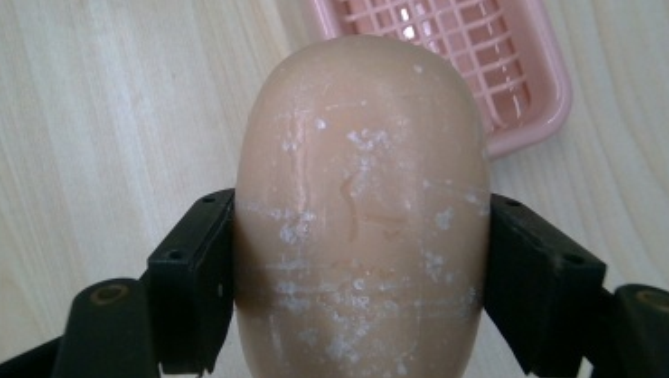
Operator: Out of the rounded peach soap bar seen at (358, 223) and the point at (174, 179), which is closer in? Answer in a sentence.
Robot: The rounded peach soap bar seen at (358, 223) is nearer the lens.
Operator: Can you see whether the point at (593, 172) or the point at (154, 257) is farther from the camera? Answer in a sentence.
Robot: The point at (593, 172) is further away.
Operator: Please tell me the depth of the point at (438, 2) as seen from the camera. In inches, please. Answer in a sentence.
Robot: The depth is 6.7 in.
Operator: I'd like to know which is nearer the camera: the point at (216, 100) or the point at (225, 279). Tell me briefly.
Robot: the point at (225, 279)
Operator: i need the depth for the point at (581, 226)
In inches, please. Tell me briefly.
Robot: About 7.3 in from the camera.
